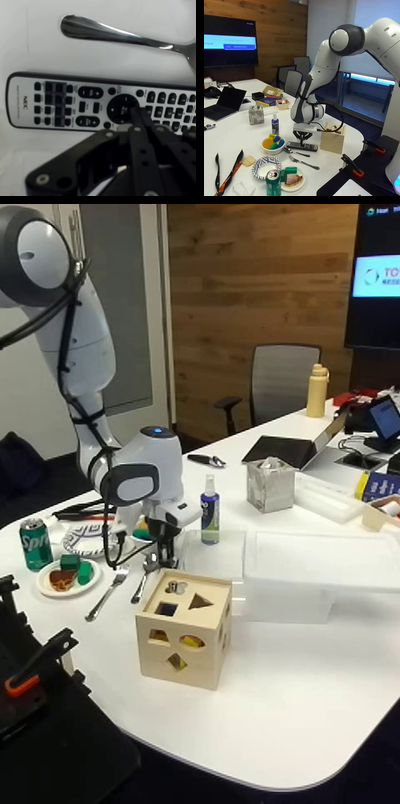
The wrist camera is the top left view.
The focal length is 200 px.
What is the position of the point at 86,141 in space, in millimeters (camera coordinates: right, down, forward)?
(-7, 25, 114)

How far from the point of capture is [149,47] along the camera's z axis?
0.602 ft

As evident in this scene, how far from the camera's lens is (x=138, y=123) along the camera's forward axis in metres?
0.138

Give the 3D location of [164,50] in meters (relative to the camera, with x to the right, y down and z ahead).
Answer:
(0.062, -0.044, 0.186)

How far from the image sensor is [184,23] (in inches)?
7.07

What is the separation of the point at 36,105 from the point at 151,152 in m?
0.113

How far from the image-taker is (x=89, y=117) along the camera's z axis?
180mm

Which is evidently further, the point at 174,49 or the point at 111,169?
the point at 174,49

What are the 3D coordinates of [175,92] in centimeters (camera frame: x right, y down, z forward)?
(7.1, -0.5, 18.2)

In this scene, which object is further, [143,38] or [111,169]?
[143,38]

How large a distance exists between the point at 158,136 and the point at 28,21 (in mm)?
137

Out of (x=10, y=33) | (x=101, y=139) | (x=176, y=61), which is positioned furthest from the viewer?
(x=176, y=61)

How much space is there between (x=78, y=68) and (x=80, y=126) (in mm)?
53

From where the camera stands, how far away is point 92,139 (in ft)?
0.378

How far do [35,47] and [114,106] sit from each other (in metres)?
0.086

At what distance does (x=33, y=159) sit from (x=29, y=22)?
0.136 m

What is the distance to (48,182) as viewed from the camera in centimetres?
8.5

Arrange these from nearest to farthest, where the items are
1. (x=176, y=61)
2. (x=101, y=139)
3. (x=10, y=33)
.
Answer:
(x=101, y=139) → (x=10, y=33) → (x=176, y=61)

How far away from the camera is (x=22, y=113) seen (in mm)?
179

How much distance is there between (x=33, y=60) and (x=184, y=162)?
14.6 cm

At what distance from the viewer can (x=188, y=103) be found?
18.7 centimetres

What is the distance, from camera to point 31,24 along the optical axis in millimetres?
169

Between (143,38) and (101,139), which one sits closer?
(101,139)
